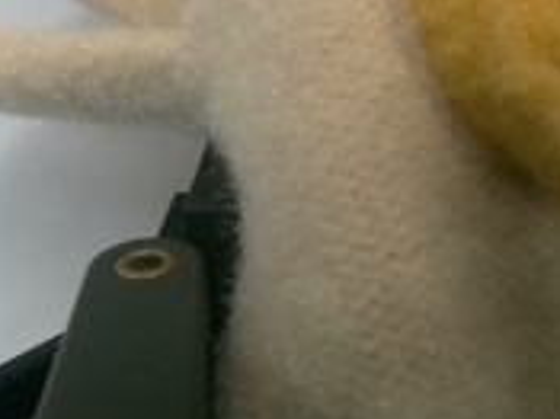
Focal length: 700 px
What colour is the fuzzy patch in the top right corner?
Golden yellow
How far away does the surface at 36,199 sit from the point where this was shot in centimetres?
14.2 cm
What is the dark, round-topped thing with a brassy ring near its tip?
It looks like a finger or jaw of the gripper holding the camera.
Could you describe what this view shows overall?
A fuzzy, pale beige fabric object fills much of the view, with an arm-like part reaching off to the left and a yellow fuzzy shape at the upper right. A dark, rounded piece of hardware stands at the lower left. The background behind them is a plain pale grey.
